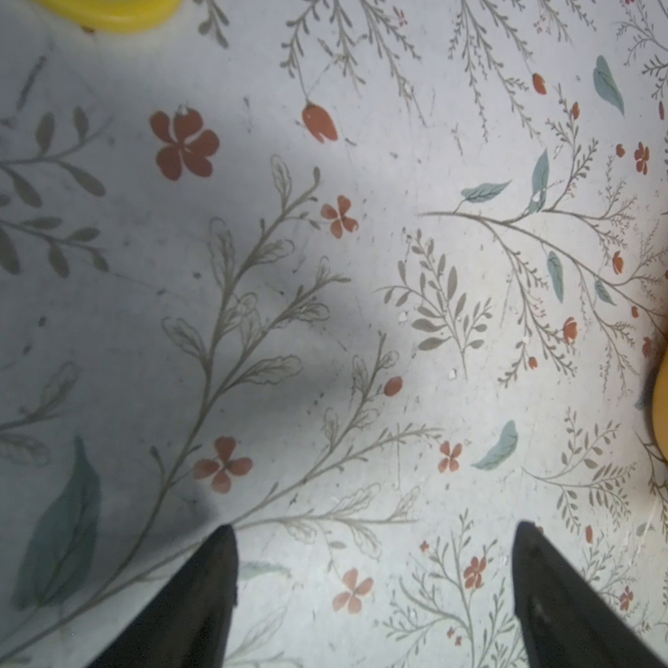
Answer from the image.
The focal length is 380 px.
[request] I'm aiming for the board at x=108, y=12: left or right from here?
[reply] Looks like left.
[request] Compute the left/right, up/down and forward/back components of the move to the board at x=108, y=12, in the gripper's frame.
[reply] It's 5.9 centimeters to the left, 10.8 centimeters up and 4.4 centimeters forward.
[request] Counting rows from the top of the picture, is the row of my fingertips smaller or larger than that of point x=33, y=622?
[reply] The row number is smaller for the fingertips.
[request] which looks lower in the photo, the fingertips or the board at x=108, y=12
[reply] The fingertips are lower in the photo.
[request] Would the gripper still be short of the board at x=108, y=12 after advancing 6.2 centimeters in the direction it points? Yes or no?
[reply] no
